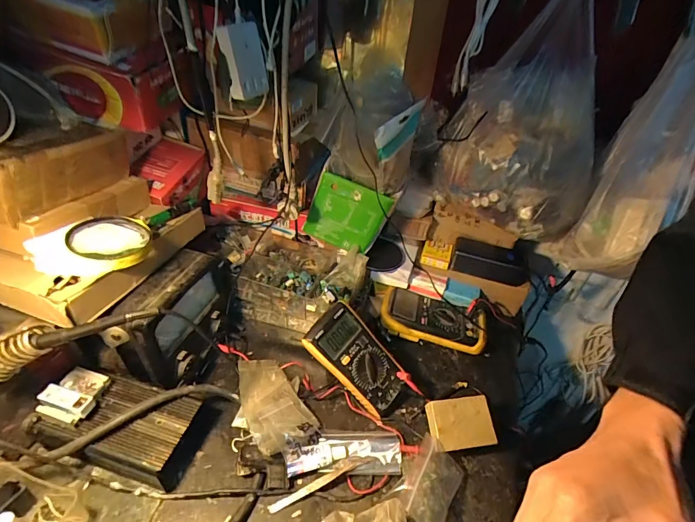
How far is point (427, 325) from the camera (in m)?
0.686
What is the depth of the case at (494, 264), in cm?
73.0
